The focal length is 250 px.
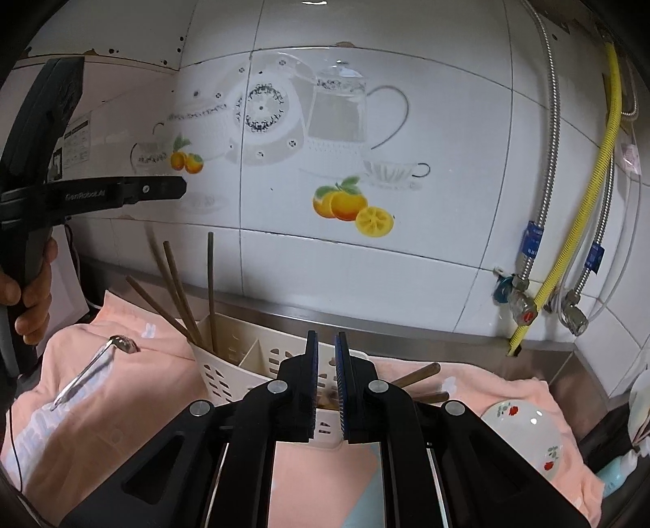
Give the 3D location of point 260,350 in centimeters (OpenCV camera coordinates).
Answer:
(-7.7, 8.9, 28.5)

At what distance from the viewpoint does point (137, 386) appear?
0.952 ft

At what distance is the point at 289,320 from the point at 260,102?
0.292 m

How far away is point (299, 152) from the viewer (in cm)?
26.5

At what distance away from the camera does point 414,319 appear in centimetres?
33.8

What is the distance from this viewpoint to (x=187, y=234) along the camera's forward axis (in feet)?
1.117

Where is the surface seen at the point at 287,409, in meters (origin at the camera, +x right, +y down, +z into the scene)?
(-0.012, 0.042, 0.070)

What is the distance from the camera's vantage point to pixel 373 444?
28.1 centimetres

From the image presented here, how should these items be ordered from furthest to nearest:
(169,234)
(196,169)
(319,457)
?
(169,234) > (196,169) > (319,457)

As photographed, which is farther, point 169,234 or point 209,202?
point 169,234

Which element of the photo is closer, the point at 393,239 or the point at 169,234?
the point at 393,239

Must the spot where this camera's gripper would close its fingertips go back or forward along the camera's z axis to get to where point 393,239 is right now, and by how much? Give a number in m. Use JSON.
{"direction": "forward", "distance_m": 0.165}

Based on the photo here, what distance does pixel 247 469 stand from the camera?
0.043 metres

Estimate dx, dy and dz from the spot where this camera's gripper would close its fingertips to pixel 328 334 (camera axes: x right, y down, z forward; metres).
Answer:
(0.004, 0.045, 0.214)

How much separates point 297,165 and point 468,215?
0.214 metres

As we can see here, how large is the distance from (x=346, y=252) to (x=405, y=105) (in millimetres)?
195

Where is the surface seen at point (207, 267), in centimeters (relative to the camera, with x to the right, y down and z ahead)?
(-17.9, -1.4, 35.5)

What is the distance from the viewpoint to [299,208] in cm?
29.7

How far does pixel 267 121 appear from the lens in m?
0.252

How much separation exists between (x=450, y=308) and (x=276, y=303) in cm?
25.3

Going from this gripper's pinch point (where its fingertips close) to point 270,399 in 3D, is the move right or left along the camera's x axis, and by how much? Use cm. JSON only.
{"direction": "left", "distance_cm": 1.8}

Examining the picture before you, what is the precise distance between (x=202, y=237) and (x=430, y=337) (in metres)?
0.364

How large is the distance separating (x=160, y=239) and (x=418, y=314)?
427mm

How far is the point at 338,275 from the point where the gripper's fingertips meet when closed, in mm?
204

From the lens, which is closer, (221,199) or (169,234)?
(221,199)

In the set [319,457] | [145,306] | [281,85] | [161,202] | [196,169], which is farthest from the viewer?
[145,306]

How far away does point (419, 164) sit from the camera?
0.248 meters
